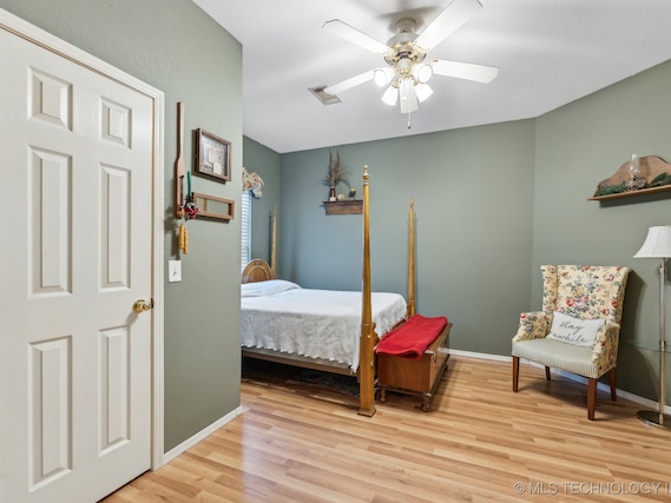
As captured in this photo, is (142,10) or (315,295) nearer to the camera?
(142,10)

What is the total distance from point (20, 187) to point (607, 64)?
150 inches

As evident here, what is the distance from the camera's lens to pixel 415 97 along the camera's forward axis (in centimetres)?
228

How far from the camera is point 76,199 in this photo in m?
1.43

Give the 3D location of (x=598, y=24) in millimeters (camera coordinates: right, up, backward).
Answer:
(1734, 1497, -2012)

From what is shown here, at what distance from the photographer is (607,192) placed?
106 inches

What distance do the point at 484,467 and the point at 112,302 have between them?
214 centimetres

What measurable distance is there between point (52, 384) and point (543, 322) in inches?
136

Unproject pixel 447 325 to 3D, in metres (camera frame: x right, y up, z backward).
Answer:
(1.17, -0.77, -3.26)

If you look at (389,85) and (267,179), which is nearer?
(389,85)

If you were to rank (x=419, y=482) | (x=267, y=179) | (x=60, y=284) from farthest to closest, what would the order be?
1. (x=267, y=179)
2. (x=419, y=482)
3. (x=60, y=284)

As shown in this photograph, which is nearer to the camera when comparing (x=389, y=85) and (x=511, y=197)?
(x=389, y=85)

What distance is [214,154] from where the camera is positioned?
212 centimetres

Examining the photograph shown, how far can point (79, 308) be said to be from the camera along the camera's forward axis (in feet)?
4.79

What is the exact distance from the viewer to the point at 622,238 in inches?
106

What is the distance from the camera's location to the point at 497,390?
2776 mm

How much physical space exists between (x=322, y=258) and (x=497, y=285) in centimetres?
231

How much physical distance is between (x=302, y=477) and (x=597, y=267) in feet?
9.69

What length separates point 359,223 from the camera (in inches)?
172

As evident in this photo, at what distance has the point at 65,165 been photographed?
1401 mm

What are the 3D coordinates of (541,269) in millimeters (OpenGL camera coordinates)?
(2095, -178, -3123)

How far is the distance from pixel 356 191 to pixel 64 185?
3.37 metres

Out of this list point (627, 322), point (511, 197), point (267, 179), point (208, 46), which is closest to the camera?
point (208, 46)
